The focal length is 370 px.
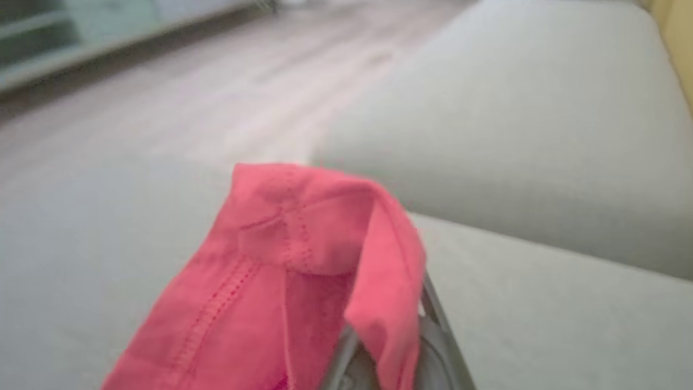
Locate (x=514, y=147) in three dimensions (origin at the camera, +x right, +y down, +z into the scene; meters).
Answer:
(0.214, -0.062, 0.464)

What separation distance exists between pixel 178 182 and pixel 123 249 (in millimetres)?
119

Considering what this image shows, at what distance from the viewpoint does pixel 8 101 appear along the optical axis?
200.7cm

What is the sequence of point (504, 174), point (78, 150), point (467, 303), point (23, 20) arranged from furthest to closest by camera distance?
point (23, 20) > point (78, 150) > point (504, 174) > point (467, 303)

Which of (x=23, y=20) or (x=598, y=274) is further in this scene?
(x=23, y=20)

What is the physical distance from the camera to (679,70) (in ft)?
2.43

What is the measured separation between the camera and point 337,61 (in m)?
1.99

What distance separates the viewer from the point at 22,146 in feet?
5.09

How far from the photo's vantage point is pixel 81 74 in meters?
2.23

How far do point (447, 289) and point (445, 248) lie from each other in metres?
0.05

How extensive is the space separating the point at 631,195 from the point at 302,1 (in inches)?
132.23

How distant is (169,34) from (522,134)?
9.530ft

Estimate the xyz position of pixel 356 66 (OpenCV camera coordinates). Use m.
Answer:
(0.056, -0.619, 1.902)

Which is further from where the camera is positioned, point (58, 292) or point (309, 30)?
point (309, 30)

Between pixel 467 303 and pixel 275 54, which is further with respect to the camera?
pixel 275 54

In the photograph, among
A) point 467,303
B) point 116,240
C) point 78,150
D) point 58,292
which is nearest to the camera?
point 467,303

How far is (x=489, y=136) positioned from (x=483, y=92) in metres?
0.12

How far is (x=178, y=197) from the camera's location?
1.381 ft

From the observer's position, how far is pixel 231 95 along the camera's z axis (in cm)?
173.5

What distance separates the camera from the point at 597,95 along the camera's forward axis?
1.803 ft

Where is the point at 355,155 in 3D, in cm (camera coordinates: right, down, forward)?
(1.4, -5.4, 53.6)

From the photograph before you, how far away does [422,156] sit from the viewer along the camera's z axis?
0.49 meters

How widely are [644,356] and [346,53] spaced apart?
2094 millimetres
